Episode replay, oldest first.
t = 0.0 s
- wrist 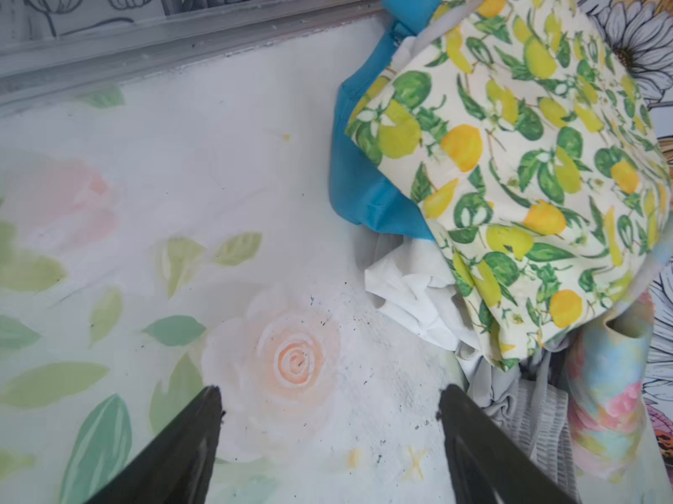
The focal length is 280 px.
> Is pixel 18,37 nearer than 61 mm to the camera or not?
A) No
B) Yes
A
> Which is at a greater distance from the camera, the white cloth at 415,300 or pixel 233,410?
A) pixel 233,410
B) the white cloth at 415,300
B
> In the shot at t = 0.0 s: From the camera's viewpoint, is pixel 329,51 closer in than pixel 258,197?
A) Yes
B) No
B
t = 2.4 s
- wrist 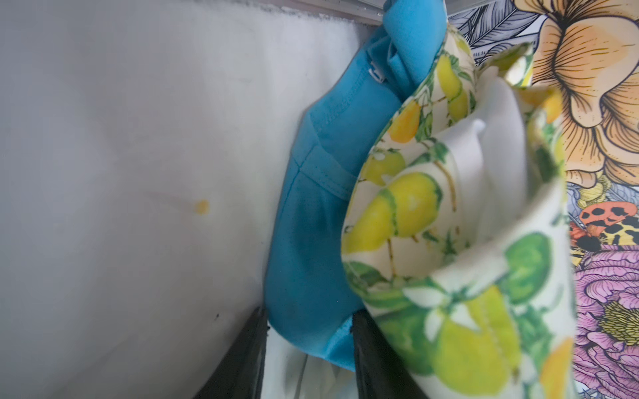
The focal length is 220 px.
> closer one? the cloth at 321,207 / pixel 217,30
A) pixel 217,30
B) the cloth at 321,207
A
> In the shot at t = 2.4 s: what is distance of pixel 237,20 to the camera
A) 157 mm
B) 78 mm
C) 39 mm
B
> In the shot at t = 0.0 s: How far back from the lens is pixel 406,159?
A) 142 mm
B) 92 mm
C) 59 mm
A
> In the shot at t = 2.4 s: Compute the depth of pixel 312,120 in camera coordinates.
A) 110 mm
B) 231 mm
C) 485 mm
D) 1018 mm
A
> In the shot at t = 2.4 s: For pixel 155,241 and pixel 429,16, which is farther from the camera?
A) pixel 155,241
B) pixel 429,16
B
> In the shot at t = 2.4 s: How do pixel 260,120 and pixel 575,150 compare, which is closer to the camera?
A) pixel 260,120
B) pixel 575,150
A
